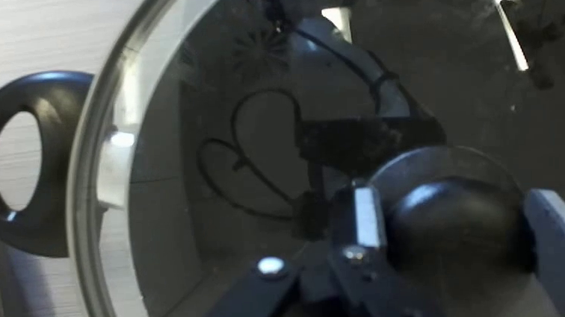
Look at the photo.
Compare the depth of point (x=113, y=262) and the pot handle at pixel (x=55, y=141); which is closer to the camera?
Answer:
Point (x=113, y=262).
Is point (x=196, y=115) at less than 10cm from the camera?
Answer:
No.
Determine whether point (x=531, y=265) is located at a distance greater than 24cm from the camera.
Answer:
No.
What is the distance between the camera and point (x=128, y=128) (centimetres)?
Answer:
About 21.1cm.
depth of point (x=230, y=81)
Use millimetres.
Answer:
About 206mm.
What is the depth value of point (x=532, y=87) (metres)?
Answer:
About 0.196m.
